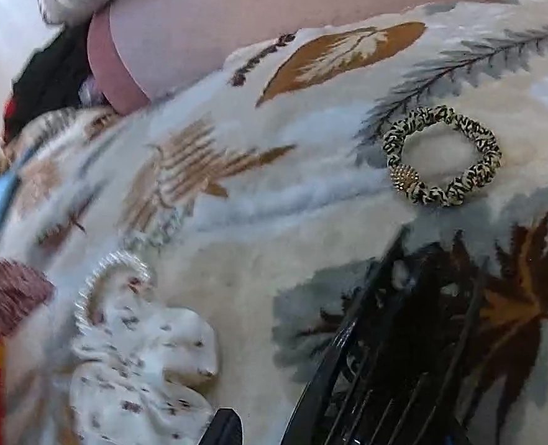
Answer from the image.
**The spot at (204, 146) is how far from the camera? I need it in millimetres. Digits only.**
302

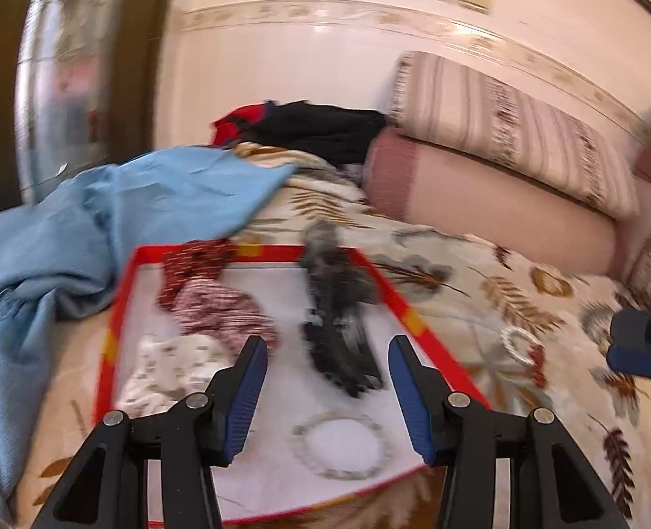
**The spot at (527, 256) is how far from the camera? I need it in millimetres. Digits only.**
596

